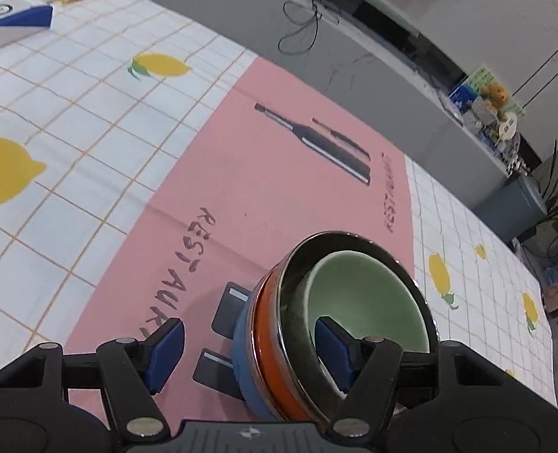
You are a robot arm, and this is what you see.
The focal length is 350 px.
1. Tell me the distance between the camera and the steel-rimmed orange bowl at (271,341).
About 15.1 cm from the camera.
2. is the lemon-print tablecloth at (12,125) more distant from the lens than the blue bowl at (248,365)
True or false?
True
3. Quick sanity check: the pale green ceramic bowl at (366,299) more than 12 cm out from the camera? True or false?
True
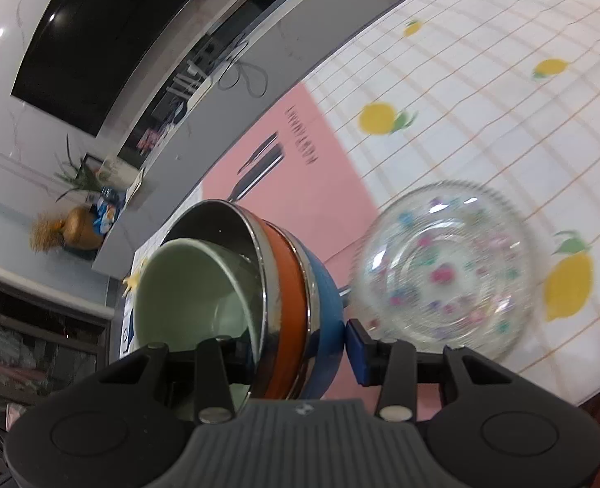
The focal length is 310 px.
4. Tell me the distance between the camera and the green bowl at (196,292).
About 16.2 cm from the camera.
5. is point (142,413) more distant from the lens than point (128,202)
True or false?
False
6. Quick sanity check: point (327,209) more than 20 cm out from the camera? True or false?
True
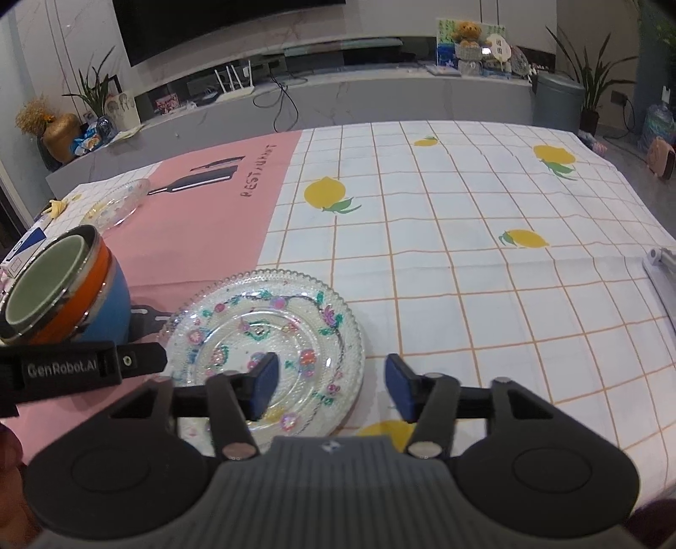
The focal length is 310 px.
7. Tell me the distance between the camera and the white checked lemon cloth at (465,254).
About 25.2 cm from the camera.
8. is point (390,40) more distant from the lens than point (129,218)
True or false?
True
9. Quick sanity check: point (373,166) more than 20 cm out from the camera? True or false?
True
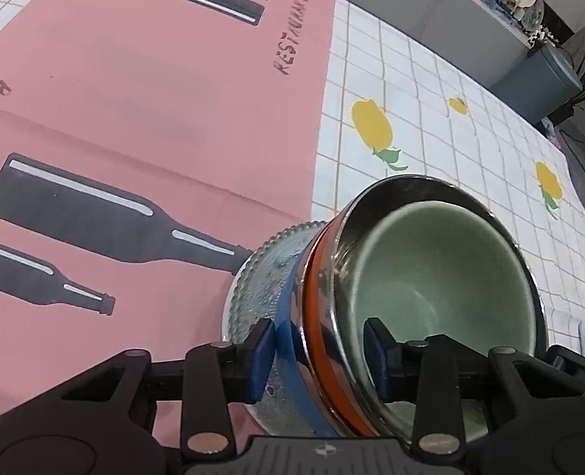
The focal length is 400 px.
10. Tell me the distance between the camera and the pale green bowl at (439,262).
About 16.3 cm from the camera.
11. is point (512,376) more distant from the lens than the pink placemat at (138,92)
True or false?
False
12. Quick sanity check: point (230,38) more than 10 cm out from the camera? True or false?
True
